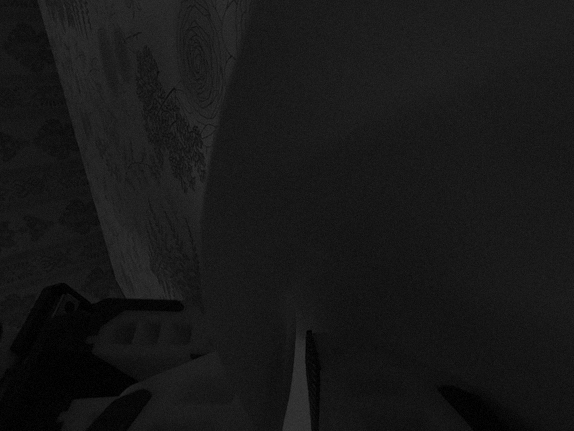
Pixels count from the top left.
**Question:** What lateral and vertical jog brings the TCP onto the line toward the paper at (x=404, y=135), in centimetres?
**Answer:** right by 1.8 centimeters; up by 5.9 centimeters

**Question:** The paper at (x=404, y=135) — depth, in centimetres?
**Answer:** 5.8 centimeters

